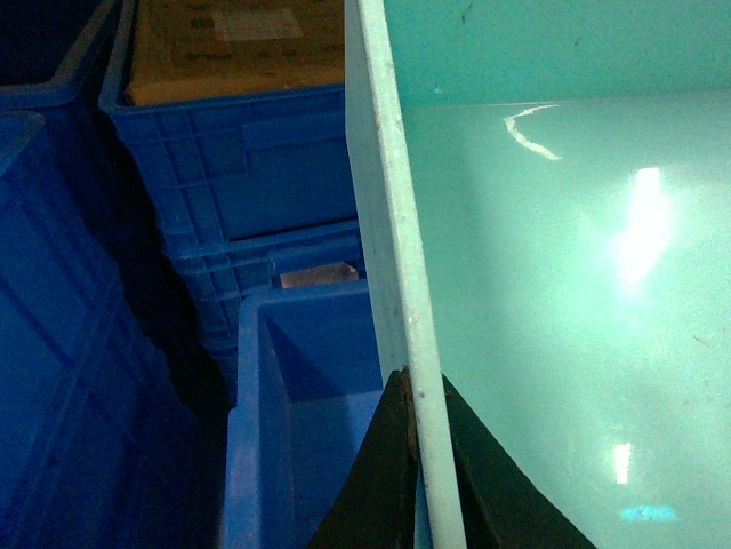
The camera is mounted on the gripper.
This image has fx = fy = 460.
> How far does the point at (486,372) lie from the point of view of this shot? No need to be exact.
Approximately 0.17 metres.
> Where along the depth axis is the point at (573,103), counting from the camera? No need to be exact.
About 0.20 metres.
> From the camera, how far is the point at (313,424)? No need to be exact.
Maybe 0.49 metres.
